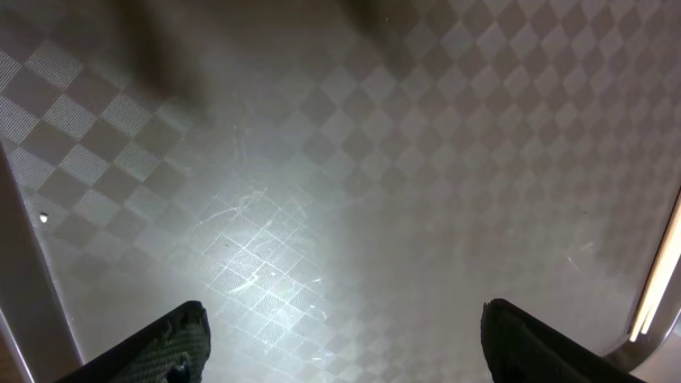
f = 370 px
In camera coordinates, the spot at (27, 39) has a depth of 4.5 inches.
The distance from the camera to the spot at (26, 169) comes out to 5.1 inches.
From the lens, the spot at (305, 252) is about 7.0 inches away.
The spot at (570, 270) appears at a camera distance of 9.5 inches.
The straight-line distance between the spot at (570, 270) and the spot at (305, 252) is 7.3 inches.
Measured from the camera, the farther of the spot at (536, 281) and the spot at (32, 312) is the spot at (536, 281).
In camera coordinates, the spot at (318, 313) has a depth of 7.6 inches.
The 3D distance between the spot at (318, 313) and the spot at (536, 281) comes to 5.7 inches.
